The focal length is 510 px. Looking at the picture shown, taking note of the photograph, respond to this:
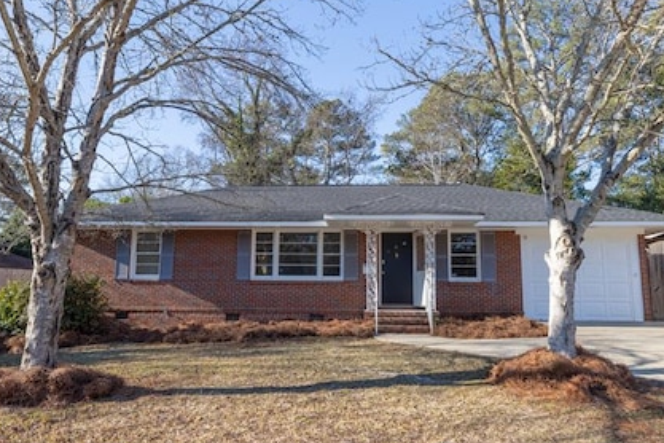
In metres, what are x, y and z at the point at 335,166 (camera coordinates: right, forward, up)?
(0.18, 28.03, 2.99)

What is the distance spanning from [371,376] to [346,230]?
6.66m

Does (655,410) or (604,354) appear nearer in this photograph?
(655,410)

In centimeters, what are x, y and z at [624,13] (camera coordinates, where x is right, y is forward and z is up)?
(343, 594, 243)

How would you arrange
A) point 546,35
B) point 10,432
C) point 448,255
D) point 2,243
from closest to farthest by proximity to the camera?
point 10,432 → point 546,35 → point 448,255 → point 2,243

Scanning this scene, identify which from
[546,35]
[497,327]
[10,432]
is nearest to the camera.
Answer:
[10,432]

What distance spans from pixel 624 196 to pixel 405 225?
1701 centimetres

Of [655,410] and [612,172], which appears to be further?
[612,172]

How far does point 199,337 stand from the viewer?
10.6 meters

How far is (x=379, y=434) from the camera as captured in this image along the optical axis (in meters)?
4.49

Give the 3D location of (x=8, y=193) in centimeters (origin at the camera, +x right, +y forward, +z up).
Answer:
(-374, 599, 32)

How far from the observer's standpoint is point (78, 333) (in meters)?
11.1

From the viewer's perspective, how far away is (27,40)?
604cm

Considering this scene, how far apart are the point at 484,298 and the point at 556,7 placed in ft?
23.3

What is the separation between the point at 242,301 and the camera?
1317 centimetres

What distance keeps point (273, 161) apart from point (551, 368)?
831 inches

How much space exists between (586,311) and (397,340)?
5.87 m

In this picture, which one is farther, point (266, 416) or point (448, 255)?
point (448, 255)

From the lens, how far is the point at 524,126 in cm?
617

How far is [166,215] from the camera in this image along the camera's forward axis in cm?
1318

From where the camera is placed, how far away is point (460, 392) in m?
5.80

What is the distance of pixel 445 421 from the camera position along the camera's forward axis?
4.79 meters

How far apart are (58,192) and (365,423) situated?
4614mm
